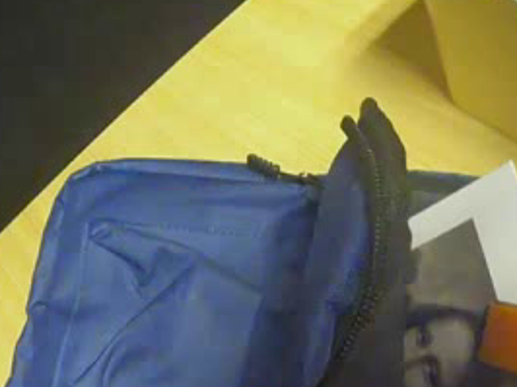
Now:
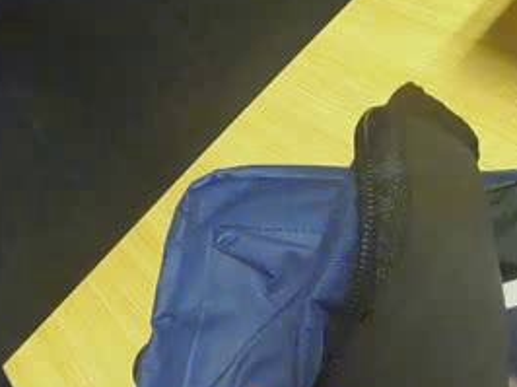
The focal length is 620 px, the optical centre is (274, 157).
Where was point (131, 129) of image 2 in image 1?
[15, 117]
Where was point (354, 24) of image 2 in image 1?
[254, 18]
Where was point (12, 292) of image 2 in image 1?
out of view
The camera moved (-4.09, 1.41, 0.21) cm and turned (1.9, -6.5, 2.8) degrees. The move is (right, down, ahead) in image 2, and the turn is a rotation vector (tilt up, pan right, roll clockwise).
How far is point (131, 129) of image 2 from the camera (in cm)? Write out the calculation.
Match in image 1: (15, 117)
Lens distortion: too large to triangulate
Depth ≈ 49.6 cm
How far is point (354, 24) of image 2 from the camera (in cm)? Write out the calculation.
Match in image 1: (254, 18)
Lens distortion: too large to triangulate
Depth ≈ 60.3 cm
